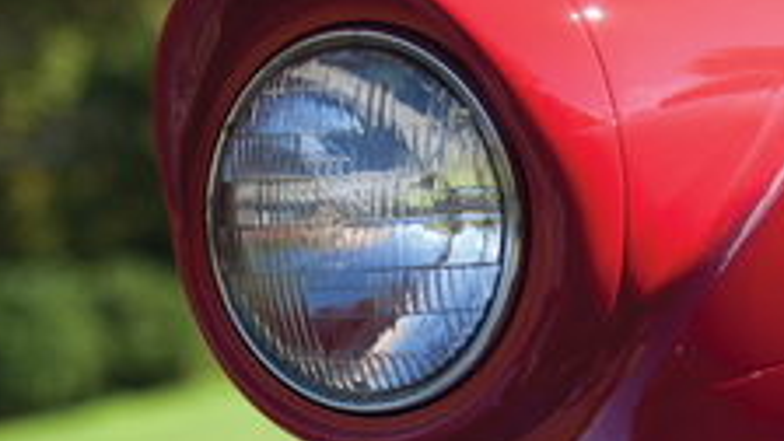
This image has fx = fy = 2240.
How much is the width of the headlight lens at x=362, y=222 in centimeters? Just the number.
17.2
Quick check: width of the chrome headlight bezel at x=505, y=222 in centimeters? Just the number.
17.3
Tell me how far it is between the headlight lens at x=362, y=222 and the chrome headlight bezel at x=505, y=222. Use centimeters. Just the number.
7.6
